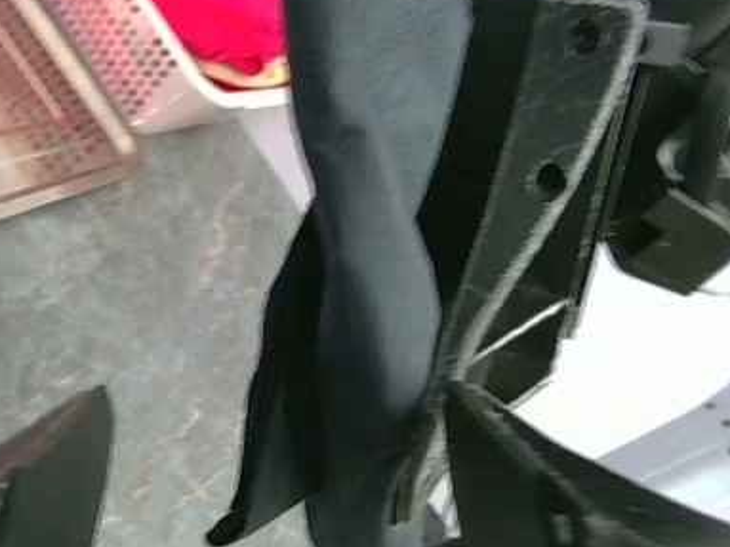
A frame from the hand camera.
please estimate depth for pixel [296, 513]
Use centimeters. Use a full sentence.
Answer: Seen from the camera, pixel [296, 513] lies at a depth of 57.8 cm.
What depth would a depth sensor at the camera report for pixel [544, 151] (centimeters)? Use a full sentence.
Answer: The depth at pixel [544, 151] is 17.0 cm.
What's the difference between how far pixel [107, 81] is and how far pixel [334, 283] is from the camera (centimeters)? Use a full sentence.
Answer: Behind pixel [334, 283], at a greater camera distance, sits pixel [107, 81], by 51.5 cm.
what depth is pixel [145, 168] at
Use centimeters. Use a full sentence.
Answer: Pixel [145, 168] has a depth from the camera of 65.5 cm.
